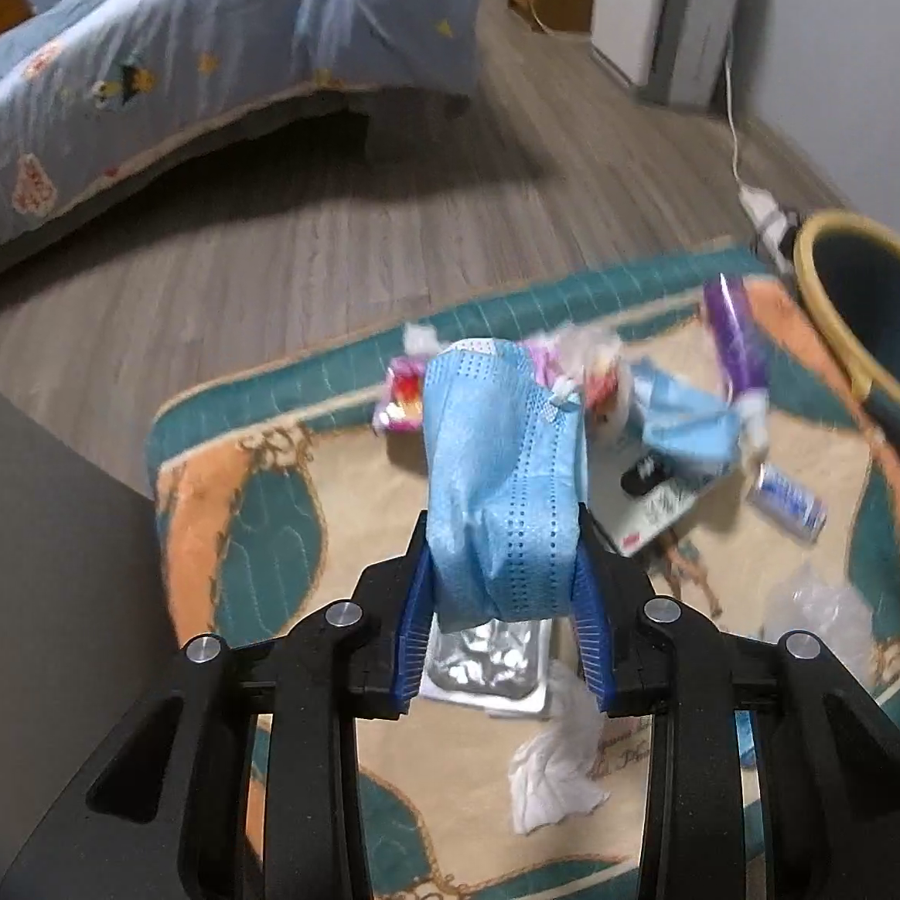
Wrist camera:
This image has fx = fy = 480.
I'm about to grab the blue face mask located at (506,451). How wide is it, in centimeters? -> That'd be about 4.0 cm.
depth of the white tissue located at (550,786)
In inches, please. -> 7.2 in.
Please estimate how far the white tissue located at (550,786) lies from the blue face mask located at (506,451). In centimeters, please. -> They're about 19.1 cm apart.
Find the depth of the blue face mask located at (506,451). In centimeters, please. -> Around 12.5 cm.
